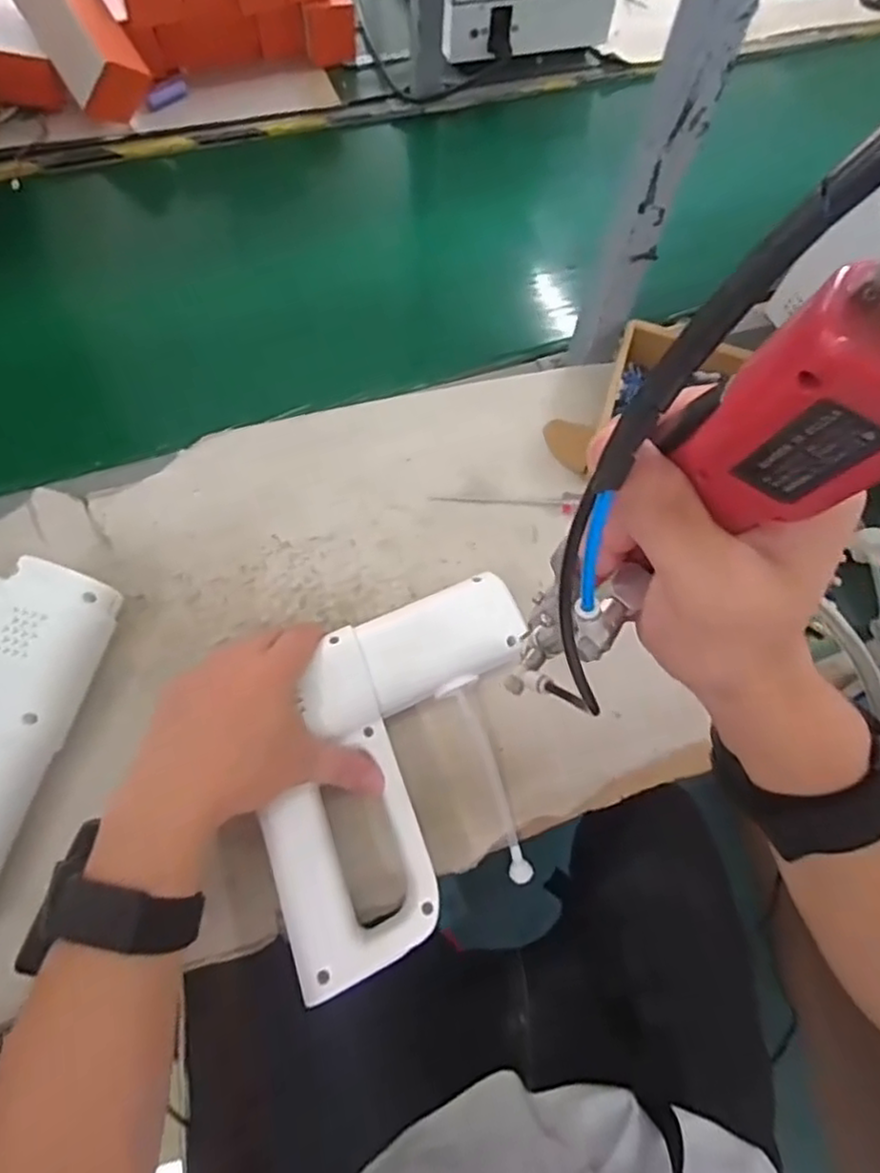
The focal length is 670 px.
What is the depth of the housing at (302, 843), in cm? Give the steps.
Opposite edges: (490, 574), (307, 1005)
Real size ≈ 29.2 cm
Apparent size = √((490 − 307)² + (1005 − 574)²) = 468 px
Depth = focal length × real size / apparent size = 670 × 29.2 / 468 = 41.8 cm
